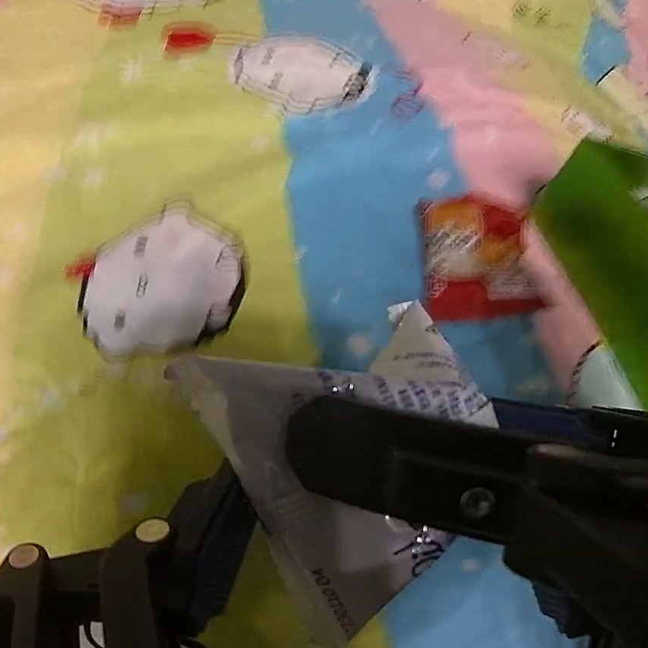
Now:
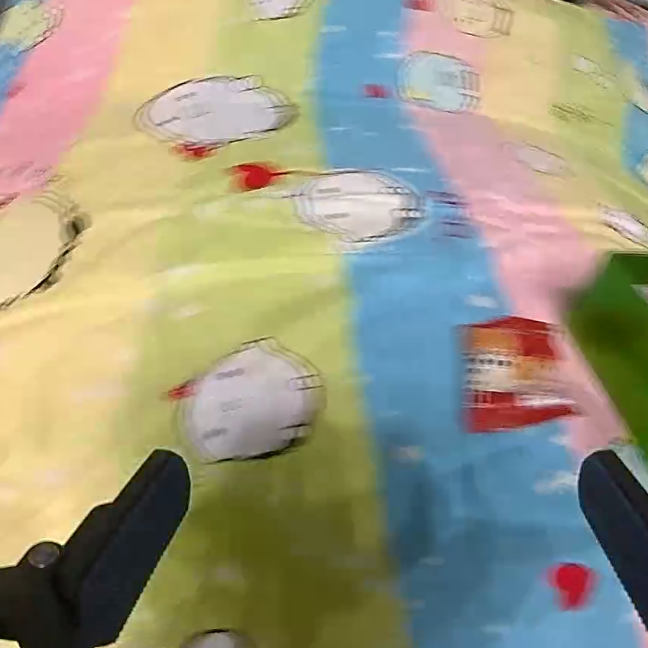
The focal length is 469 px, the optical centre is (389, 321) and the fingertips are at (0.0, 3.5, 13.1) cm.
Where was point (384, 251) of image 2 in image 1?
[328, 119]
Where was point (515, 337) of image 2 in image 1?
[479, 217]
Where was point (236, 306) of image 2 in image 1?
[151, 169]
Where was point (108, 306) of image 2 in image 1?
[4, 176]
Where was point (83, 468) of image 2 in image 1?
out of view
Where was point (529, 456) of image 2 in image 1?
[497, 355]
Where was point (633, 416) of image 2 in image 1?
[604, 317]
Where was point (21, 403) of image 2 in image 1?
out of view
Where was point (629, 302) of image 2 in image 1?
[611, 190]
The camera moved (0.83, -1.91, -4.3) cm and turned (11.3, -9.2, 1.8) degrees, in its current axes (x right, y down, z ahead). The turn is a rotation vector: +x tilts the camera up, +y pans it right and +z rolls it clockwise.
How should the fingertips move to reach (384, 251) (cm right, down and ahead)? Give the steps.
In image 1: (328, 119)
Lens distortion: too large to triangulate
Depth by eye ~ 33.2 cm
Right of the camera = (x - centre x) * depth / focal length = (384 - 389) * 33.2 / 469 = -0.4 cm
Down from the camera = (y - centre y) * depth / focal length = (251 - 321) * 33.2 / 469 = -5.0 cm
From the fingertips = (right, down, depth) - fingertips = (-0.4, -5.0, 33.2) - (0.0, 3.5, 13.1) = (-0.4, -8.5, 20.1) cm
Between the fingers? no
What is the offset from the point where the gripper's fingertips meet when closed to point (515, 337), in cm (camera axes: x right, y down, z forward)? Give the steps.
In image 1: (479, 217)
Lens distortion: small
With the camera's turn undone = (479, 217) rotated by (-11.3, 9.2, -1.8) degrees = (555, 305)
Shift in x = 555 - 515 = 40 px
Pixels from centre = 555 - 389 = 166 px
Depth = (focal length * move right - pixels from centre * move ahead) / shift = (469 * 0.83 - 166 * (-4.3)) / 40 = (389.27 - (-713.8)) / 40 = 1103.07 / 40 = 27.6 cm
Right of the camera ~ 7.6 cm
Down from the camera ~ 0.9 cm
From the fingertips = (right, down, depth) - fingertips = (7.6, 0.9, 27.6) - (0.0, 3.5, 13.1) = (7.6, -2.6, 14.5) cm
Between the fingers? no
